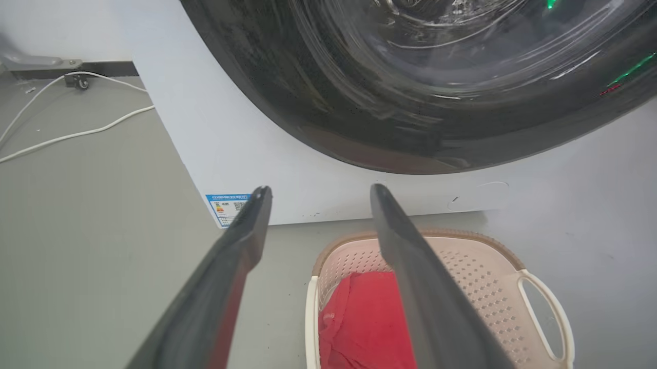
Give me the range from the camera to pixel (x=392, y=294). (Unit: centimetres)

40.0

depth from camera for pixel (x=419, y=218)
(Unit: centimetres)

54.1

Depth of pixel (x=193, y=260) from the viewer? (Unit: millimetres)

464

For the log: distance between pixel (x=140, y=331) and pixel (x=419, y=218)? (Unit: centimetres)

54.3

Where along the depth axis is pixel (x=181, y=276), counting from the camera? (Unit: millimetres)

447

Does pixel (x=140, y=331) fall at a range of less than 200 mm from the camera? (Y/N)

N

